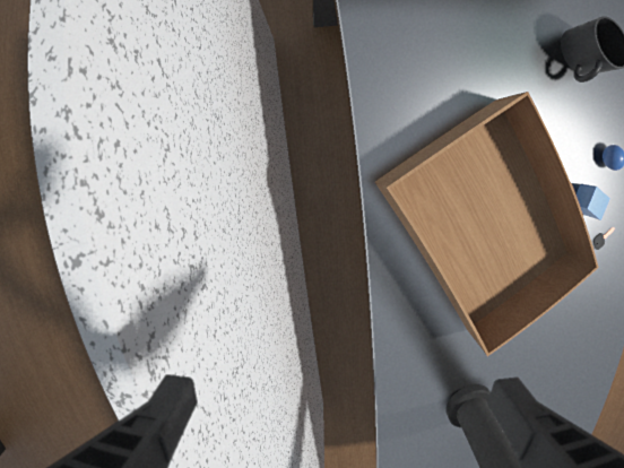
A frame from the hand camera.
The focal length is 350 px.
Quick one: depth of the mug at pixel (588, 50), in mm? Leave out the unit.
330
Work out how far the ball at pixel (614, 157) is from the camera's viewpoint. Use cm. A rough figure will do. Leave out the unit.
39
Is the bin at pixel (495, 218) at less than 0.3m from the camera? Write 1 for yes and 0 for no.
0
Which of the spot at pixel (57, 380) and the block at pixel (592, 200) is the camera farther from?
spot at pixel (57, 380)
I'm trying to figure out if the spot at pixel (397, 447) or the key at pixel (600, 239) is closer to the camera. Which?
key at pixel (600, 239)
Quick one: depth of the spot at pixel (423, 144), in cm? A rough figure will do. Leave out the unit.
43
